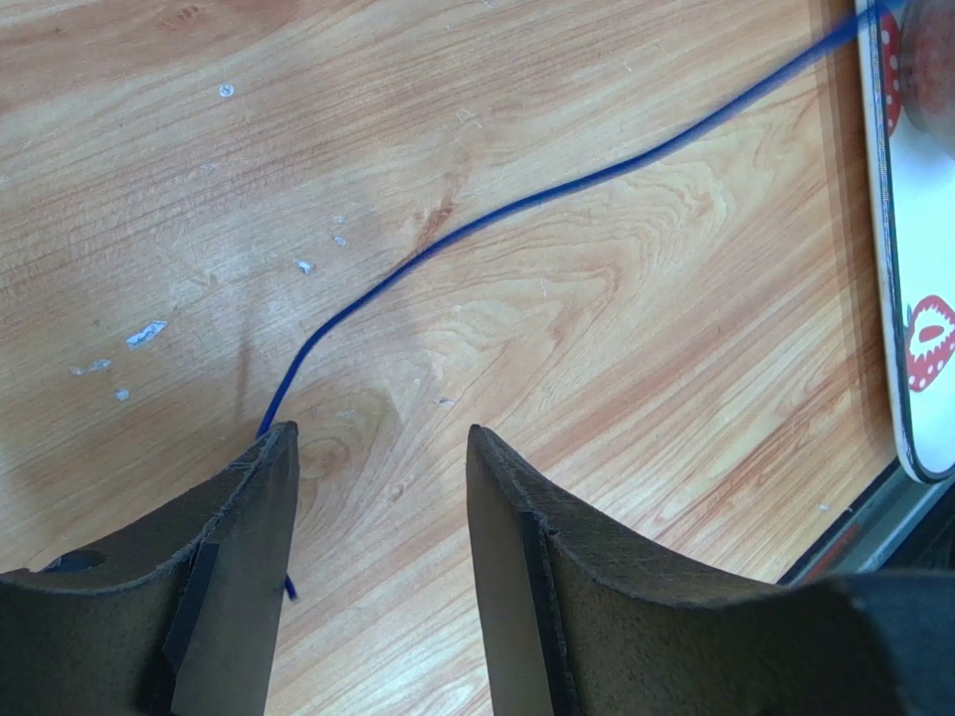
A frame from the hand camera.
Operator: how much left or right till im lined up with the white strawberry tray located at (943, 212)
[inches]
Robot: 10.2 to the right
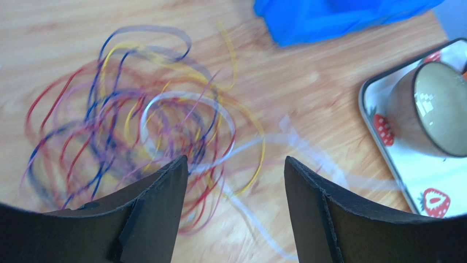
Operator: how much left or right till im lined up with the white strawberry tray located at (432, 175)
[inches]
Robot: 11.7 to the right
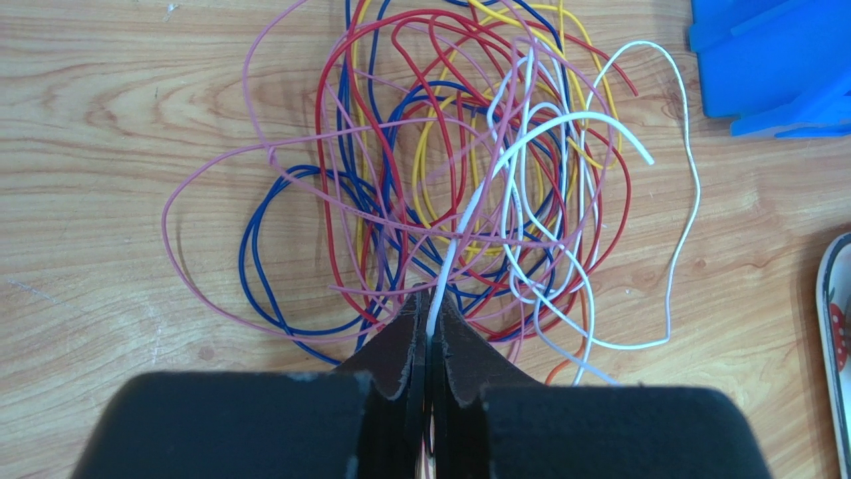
Operator: how much left or right till im lined up with the blue bin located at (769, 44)
[inches]
Robot: 7.2 to the right
